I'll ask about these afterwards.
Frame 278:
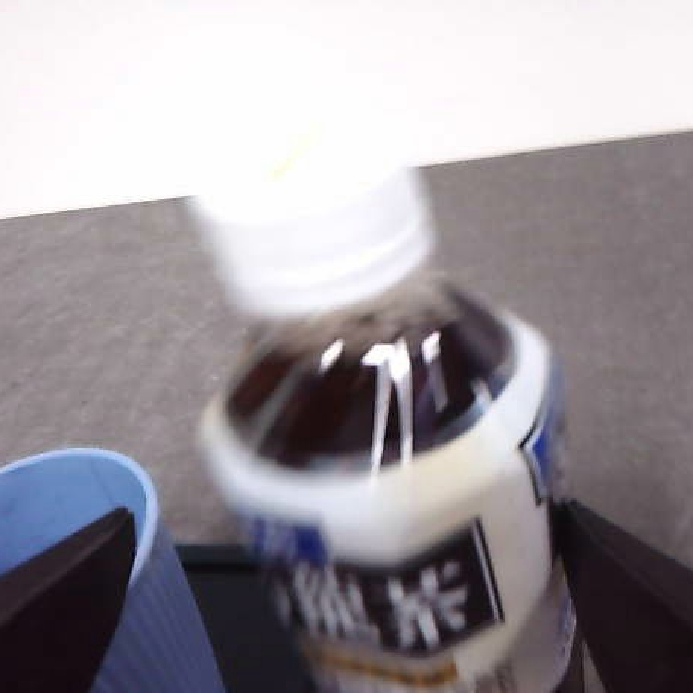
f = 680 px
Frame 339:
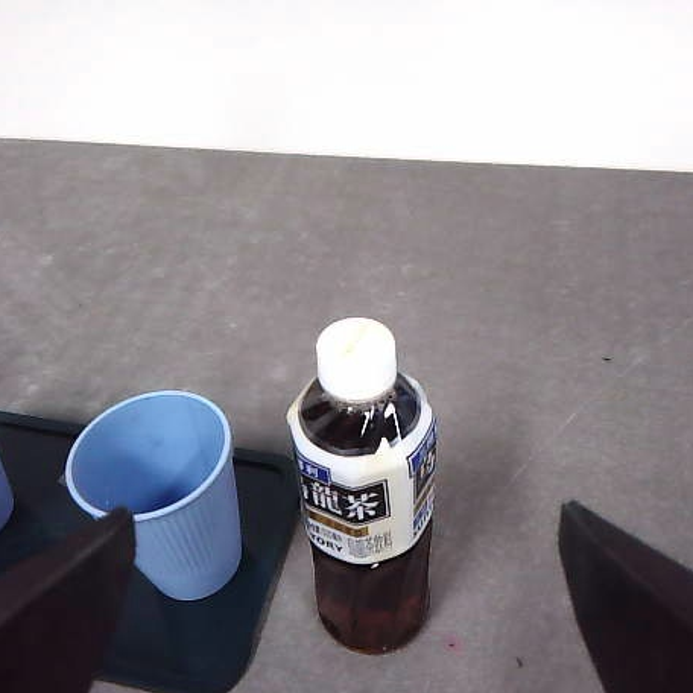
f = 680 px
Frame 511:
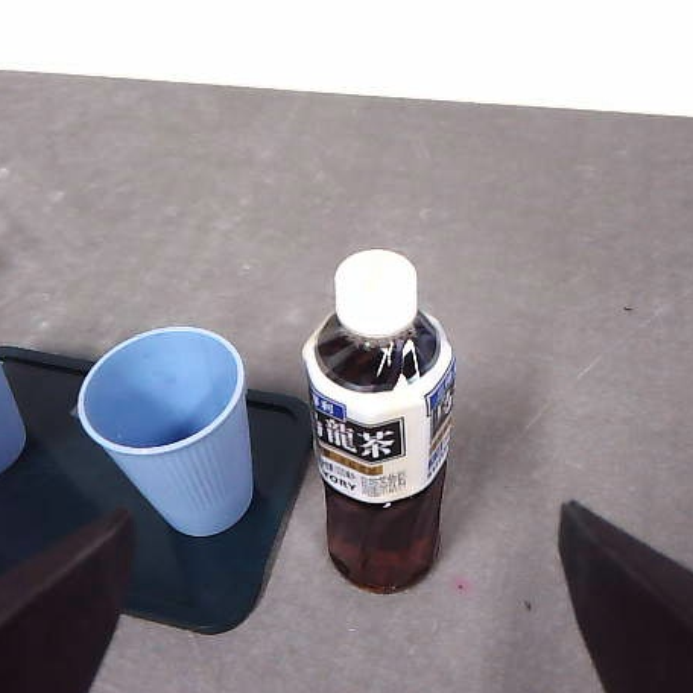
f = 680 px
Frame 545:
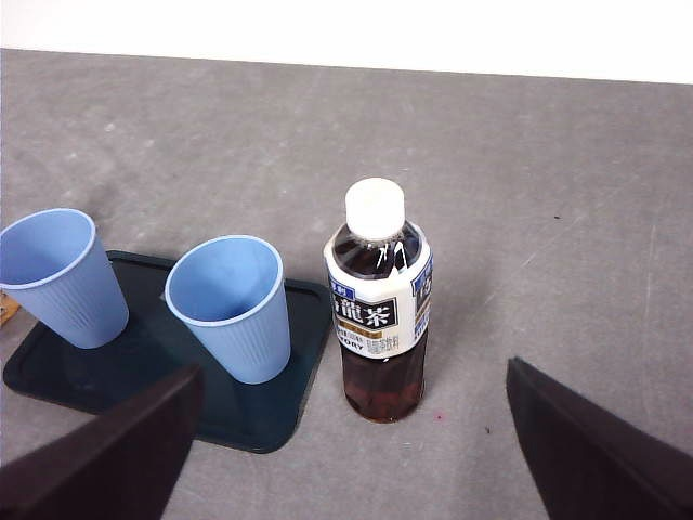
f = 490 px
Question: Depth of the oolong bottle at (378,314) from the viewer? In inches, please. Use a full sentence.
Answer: Looking through the camera, the oolong bottle at (378,314) is about 10.7 inches away.

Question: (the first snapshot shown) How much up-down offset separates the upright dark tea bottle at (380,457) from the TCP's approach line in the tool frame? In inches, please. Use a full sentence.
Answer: In the wrist view, the vertical jog that puts the tool tip in line with the upright dark tea bottle at (380,457) is 1.0 inches up.

